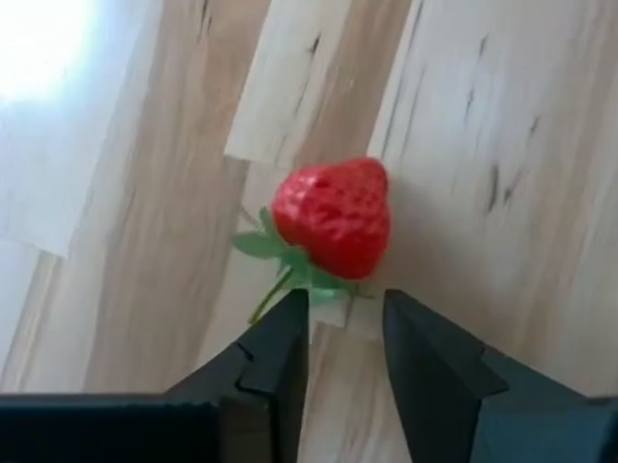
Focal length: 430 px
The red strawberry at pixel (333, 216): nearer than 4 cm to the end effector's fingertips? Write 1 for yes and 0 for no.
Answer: 1
